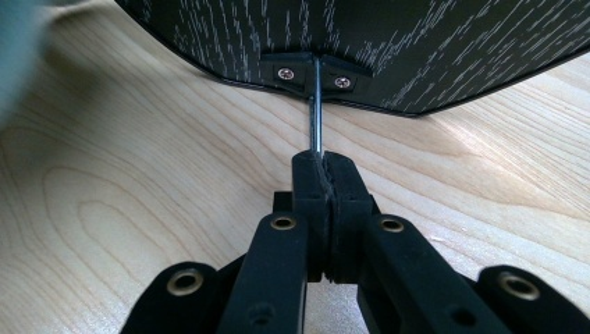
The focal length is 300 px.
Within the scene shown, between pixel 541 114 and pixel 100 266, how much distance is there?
22.2cm

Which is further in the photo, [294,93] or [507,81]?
[294,93]

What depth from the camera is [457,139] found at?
149 mm

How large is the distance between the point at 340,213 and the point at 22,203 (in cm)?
11.1

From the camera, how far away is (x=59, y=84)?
136 mm

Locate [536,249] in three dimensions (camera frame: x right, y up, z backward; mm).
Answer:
(97, -33, -120)

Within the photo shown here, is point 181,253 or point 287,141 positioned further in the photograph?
point 287,141

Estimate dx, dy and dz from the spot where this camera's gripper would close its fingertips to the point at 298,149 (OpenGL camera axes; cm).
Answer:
(-0.7, 1.4, -2.1)

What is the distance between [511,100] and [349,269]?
15.7 centimetres

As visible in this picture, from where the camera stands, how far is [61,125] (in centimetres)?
12.5

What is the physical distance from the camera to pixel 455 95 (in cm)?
13.0

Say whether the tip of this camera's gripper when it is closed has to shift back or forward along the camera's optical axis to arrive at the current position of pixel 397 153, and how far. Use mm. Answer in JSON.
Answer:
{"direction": "forward", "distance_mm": 27}

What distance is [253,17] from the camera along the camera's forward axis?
0.107m

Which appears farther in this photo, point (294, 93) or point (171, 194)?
point (294, 93)

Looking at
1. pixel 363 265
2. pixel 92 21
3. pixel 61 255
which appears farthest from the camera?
pixel 92 21

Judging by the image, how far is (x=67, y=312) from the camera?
3.53 inches

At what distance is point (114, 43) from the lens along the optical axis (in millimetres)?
156

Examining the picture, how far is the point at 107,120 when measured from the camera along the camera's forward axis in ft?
0.424

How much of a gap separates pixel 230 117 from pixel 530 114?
0.163 m

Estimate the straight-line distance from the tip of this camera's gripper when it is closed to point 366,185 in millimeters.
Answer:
26

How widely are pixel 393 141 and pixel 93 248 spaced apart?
128 mm

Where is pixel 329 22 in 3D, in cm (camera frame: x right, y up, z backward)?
(1.2, 5.0, -10.4)

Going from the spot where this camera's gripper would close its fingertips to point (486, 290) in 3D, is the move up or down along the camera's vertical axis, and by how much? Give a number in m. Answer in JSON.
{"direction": "down", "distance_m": 0.016}

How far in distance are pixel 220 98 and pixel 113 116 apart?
0.047 metres

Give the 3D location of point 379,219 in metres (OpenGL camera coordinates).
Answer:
(0.021, -0.013, -0.074)

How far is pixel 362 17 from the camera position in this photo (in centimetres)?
10.0

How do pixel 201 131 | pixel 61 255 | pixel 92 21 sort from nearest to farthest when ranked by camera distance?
pixel 61 255, pixel 201 131, pixel 92 21
